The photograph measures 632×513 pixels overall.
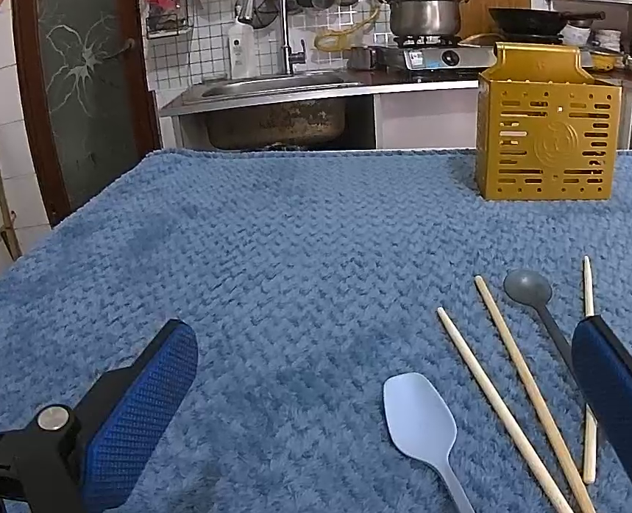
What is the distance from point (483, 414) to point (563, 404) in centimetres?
4.6

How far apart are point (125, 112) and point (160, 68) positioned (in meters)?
0.241

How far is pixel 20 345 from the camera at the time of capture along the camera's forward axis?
11.56 inches

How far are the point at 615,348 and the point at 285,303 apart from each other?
26.4cm

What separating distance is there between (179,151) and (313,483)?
59.0 centimetres

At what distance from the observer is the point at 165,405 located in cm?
9.8

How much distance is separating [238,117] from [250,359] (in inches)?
43.83

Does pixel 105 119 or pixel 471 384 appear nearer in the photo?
pixel 471 384

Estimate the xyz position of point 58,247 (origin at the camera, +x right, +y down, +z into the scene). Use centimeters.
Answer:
(-27.5, -0.1, 42.9)

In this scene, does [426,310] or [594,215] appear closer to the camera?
[426,310]

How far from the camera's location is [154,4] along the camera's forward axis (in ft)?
4.802

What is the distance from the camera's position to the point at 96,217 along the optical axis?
48.5 centimetres

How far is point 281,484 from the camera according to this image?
0.198 metres

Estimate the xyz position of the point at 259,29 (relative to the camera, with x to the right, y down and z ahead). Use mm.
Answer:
(-238, -853, 1569)

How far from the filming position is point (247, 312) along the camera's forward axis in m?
0.326

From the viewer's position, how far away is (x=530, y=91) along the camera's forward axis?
0.392 m

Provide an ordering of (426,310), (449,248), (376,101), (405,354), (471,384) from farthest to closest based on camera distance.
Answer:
(376,101), (449,248), (426,310), (405,354), (471,384)

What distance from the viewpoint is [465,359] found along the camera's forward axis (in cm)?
25.5

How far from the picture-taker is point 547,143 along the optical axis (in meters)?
0.414

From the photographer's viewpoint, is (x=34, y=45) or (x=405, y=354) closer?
(x=405, y=354)

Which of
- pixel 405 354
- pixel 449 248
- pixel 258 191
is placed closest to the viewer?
pixel 405 354

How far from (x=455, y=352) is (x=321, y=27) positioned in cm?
160.5

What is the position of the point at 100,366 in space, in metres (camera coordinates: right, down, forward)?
(-0.147, 0.077, 0.279)
